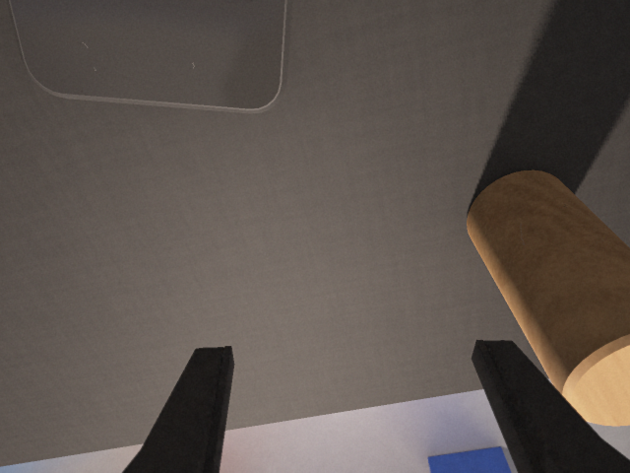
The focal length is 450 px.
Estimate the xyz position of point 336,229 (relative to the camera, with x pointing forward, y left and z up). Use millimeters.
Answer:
(163, -8, 3)

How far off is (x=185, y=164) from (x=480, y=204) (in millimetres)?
99

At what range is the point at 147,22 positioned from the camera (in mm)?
114

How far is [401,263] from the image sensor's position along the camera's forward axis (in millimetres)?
173

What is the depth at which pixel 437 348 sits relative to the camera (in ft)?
0.662

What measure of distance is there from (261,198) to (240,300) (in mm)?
48

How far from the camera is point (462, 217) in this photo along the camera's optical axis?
6.39 inches

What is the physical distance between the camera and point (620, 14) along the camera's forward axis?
126 mm

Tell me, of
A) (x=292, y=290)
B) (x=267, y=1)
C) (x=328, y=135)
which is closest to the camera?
(x=267, y=1)

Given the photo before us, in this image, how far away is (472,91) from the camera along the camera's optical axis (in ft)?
0.448

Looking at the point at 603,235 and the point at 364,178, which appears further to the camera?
the point at 364,178

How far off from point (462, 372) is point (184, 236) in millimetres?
141

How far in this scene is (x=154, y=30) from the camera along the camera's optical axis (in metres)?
0.115

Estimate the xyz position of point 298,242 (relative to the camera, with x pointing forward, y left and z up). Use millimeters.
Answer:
(166, 6, -2)

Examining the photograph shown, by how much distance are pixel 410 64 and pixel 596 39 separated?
0.052 m

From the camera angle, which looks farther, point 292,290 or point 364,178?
point 292,290

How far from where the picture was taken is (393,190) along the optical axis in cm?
15.5
